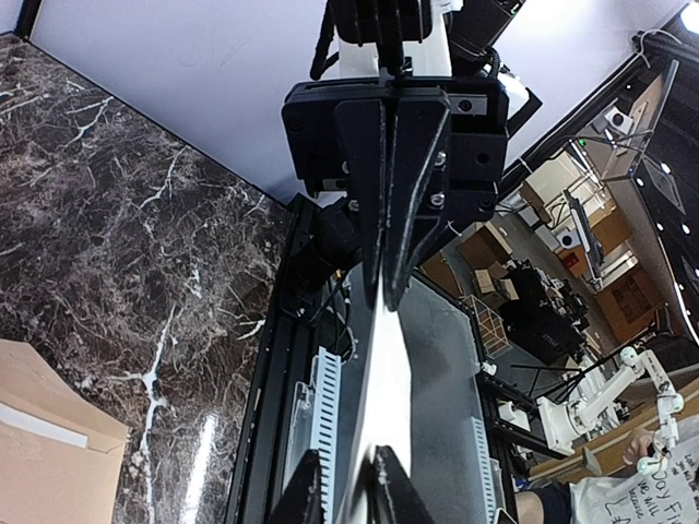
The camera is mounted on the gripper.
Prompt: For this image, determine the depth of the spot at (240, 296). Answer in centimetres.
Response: Roughly 48.8 cm from the viewpoint.

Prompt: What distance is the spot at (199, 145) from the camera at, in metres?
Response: 0.668 m or so.

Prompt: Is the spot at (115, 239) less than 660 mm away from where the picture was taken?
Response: yes

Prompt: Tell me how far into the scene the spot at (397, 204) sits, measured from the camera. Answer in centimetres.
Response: The camera is 12.1 cm from the spot at (397, 204).

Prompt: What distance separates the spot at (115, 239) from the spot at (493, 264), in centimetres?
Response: About 359.6 cm apart.

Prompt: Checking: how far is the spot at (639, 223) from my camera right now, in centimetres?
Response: That's 455.9 cm.

